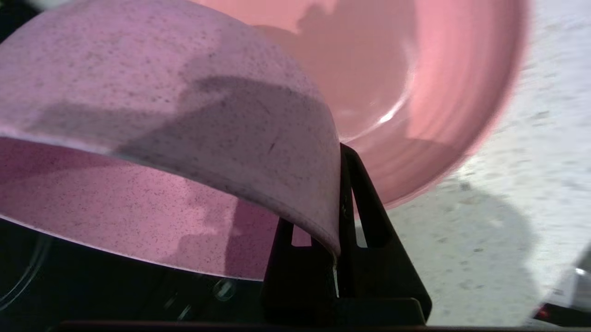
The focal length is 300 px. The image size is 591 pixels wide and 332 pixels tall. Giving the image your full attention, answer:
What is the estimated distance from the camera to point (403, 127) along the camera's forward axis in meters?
0.164

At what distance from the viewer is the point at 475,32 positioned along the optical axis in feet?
0.468

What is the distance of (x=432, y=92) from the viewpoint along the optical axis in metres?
0.157

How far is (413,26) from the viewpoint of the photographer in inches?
6.31

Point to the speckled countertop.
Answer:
(508, 207)

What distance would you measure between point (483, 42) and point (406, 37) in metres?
0.038

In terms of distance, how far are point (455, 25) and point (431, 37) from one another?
0.012 meters

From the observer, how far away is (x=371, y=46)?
167mm

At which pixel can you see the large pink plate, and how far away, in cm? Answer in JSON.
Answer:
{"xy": [415, 91], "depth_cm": 16.3}

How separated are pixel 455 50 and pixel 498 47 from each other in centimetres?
1.9

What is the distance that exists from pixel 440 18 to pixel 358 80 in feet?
0.166

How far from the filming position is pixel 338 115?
176mm

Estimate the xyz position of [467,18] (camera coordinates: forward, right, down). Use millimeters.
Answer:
(145, 84, -74)

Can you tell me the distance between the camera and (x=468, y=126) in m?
0.141

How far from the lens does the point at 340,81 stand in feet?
0.570

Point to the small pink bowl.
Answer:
(184,138)

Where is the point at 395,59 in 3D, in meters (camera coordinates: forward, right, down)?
(0.166, 0.056, -0.062)
